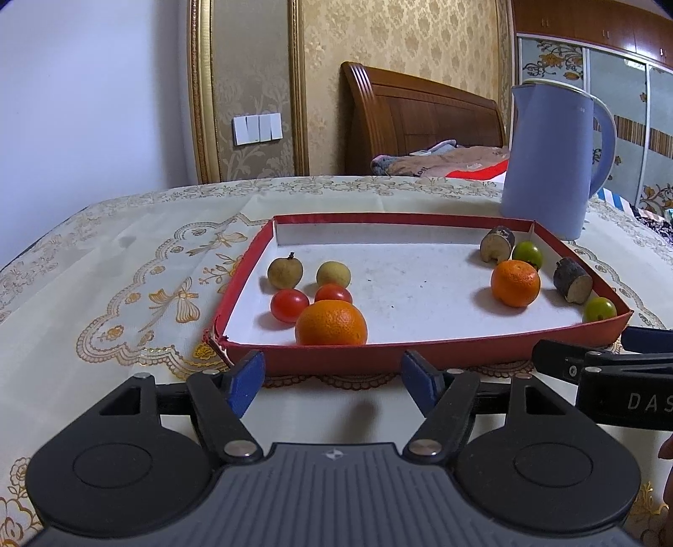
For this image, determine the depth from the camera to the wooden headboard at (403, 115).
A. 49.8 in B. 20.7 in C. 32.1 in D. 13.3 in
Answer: A.
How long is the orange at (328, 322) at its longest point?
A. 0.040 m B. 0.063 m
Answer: A.
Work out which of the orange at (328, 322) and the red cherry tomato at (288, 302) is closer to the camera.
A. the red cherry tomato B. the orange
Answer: B.
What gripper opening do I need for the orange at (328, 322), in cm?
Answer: 2.6 cm
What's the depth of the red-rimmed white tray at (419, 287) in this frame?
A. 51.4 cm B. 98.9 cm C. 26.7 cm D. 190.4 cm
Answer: C.
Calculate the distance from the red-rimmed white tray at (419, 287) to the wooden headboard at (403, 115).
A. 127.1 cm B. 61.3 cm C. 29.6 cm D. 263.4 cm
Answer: A.
